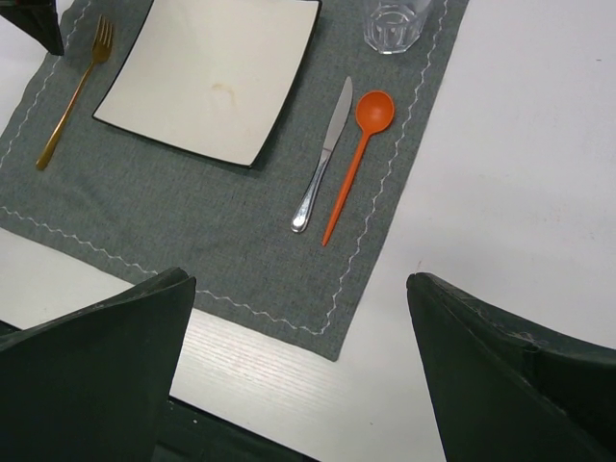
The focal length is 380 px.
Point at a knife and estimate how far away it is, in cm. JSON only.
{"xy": [343, 106], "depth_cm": 42.4}
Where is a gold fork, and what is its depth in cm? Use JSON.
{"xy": [103, 40], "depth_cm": 48.2}
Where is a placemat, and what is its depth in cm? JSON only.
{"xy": [129, 204], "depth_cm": 43.6}
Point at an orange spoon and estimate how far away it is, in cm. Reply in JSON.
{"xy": [375, 110], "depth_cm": 40.9}
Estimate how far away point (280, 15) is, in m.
0.442
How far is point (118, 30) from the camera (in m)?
0.484
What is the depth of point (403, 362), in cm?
36.8
